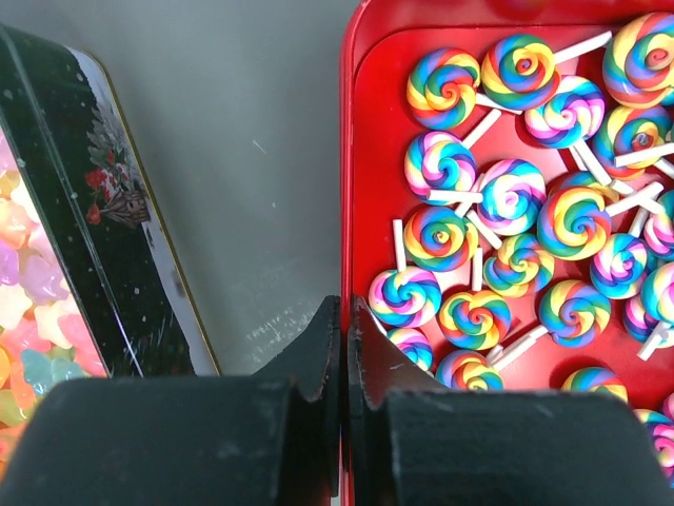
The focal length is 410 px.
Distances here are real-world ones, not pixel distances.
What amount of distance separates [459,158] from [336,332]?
0.081 m

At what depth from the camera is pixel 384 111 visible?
15.2cm

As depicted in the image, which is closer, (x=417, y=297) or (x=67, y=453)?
(x=67, y=453)

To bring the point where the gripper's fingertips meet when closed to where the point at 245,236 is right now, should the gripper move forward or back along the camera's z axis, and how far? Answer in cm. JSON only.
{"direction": "forward", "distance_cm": 1.9}

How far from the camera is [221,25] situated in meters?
0.151

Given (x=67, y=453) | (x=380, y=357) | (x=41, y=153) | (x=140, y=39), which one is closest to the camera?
(x=67, y=453)

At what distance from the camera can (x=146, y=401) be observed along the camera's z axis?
0.109ft

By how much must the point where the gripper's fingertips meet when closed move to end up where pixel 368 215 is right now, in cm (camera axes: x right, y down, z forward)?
(0.9, -3.4, 1.3)

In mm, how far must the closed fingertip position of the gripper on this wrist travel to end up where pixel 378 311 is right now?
20

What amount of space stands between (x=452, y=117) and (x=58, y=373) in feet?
0.635

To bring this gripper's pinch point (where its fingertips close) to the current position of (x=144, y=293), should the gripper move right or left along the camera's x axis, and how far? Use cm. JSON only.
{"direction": "left", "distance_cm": 7.2}

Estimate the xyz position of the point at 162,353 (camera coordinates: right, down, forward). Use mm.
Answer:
(-65, 36, 149)

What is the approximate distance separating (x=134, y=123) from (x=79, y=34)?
0.038 m

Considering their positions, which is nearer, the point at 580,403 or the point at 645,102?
the point at 580,403

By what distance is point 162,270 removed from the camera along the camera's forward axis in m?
0.163

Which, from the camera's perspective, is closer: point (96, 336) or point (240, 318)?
point (96, 336)

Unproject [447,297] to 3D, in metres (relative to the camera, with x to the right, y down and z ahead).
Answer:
(0.042, 0.018, 0.165)

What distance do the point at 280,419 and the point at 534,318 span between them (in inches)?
6.10

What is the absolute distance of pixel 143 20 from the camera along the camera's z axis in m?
0.153

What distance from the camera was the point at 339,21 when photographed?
0.147 meters

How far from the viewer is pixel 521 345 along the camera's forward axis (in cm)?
16.4

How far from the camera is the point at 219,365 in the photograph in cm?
18.3

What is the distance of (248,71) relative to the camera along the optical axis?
0.154m

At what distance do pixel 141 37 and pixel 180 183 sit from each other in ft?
0.184

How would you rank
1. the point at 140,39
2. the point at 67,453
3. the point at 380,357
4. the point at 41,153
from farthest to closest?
1. the point at 140,39
2. the point at 41,153
3. the point at 380,357
4. the point at 67,453

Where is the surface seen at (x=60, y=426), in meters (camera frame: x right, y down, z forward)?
(-0.022, 0.014, 0.032)
